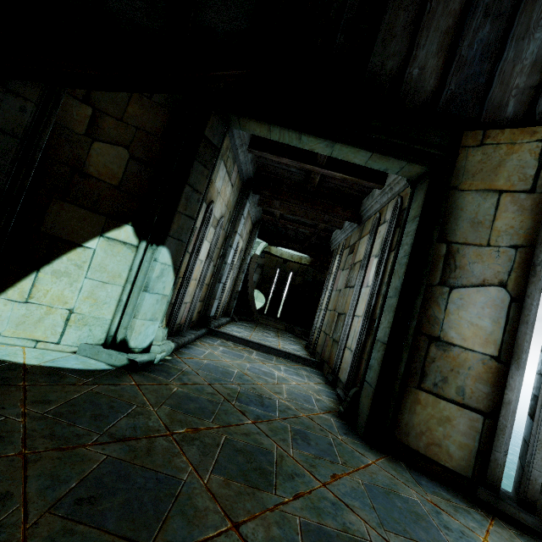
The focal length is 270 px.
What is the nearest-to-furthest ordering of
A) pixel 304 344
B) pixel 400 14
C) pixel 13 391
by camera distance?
pixel 13 391, pixel 400 14, pixel 304 344

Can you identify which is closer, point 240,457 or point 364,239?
point 240,457

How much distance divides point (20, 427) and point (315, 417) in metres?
3.01

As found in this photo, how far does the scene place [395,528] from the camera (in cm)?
197

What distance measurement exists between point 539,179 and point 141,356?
16.8ft

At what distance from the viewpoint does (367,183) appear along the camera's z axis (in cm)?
549

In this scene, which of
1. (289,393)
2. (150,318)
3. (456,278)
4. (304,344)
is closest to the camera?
(456,278)

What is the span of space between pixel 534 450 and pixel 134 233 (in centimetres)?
484

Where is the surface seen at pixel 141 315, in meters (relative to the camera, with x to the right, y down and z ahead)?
(-1.64, 0.56, 3.42)

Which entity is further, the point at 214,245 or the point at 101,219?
the point at 214,245

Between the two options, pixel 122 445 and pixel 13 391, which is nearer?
pixel 122 445

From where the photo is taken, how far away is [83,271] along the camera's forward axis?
3244 millimetres

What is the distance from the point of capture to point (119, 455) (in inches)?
73.2

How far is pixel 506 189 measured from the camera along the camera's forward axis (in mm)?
3191

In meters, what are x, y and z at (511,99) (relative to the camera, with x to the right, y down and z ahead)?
(2.62, -1.87, 2.95)

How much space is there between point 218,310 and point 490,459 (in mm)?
7011

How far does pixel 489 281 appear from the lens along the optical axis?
121 inches

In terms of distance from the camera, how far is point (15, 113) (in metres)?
2.52

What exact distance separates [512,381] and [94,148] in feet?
17.2

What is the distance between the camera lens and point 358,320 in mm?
5098

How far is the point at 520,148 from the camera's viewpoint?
10.5 ft

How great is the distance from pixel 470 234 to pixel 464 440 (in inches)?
90.4

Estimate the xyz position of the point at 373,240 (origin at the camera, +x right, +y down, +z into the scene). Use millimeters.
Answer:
(2099, -636, 5574)
